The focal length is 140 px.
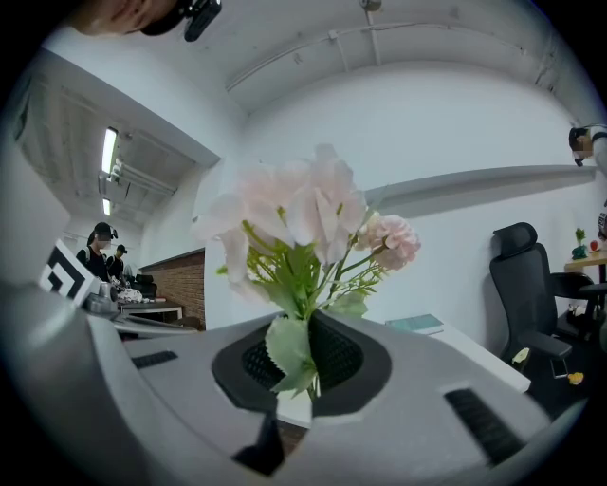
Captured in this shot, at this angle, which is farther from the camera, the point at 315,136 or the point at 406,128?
the point at 315,136

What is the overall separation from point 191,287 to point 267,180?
6.943 ft

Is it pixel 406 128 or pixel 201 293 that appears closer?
pixel 406 128

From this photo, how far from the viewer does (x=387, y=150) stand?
68.4 cm

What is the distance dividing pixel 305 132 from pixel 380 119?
22.23 inches

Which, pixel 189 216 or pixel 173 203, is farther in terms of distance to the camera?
pixel 173 203

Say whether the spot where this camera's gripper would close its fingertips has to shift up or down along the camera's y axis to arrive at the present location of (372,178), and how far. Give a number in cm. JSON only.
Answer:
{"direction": "up", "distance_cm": 38.0}

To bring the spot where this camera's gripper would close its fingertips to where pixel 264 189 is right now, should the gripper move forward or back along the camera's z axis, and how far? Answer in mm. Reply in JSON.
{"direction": "back", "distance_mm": 18}

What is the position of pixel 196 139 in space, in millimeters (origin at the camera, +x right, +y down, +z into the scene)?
(-919, -861, 896)

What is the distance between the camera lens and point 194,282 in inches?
58.23

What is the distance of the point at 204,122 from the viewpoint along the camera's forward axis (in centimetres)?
95.4

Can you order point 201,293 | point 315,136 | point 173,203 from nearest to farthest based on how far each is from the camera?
point 315,136 → point 201,293 → point 173,203

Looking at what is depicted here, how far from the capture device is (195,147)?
0.955 metres

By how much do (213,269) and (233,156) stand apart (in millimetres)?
1049

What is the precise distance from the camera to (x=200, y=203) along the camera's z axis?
1.067 meters

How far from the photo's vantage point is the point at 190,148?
94.7cm

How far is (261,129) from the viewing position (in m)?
1.262

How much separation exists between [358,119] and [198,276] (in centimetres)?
220.4

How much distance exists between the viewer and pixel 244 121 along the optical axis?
4.719 ft

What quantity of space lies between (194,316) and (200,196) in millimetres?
1414

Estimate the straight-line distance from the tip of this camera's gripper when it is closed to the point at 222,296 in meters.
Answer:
1.079

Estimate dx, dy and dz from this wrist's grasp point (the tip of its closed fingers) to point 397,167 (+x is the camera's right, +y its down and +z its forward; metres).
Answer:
(0.510, -0.443, 0.537)

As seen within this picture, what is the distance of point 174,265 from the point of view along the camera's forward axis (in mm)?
1843

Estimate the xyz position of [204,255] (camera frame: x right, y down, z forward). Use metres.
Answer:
(-1.181, 0.188, 1.481)

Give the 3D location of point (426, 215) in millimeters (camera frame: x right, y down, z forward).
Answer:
(701, -138, 672)

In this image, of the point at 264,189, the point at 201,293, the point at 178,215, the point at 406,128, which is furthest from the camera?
the point at 178,215

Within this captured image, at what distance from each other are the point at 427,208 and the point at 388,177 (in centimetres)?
31.2
